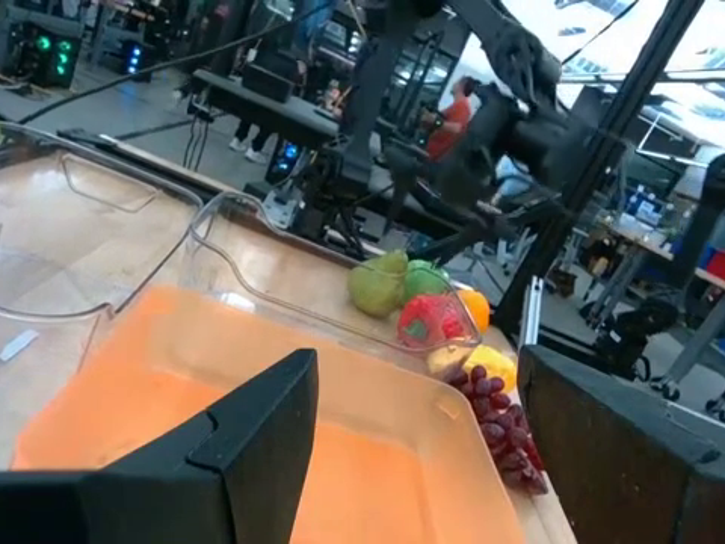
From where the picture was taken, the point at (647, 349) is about 874 millimeters away.
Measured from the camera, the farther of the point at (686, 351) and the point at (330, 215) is the point at (686, 351).
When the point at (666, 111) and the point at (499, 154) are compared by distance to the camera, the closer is the point at (499, 154).
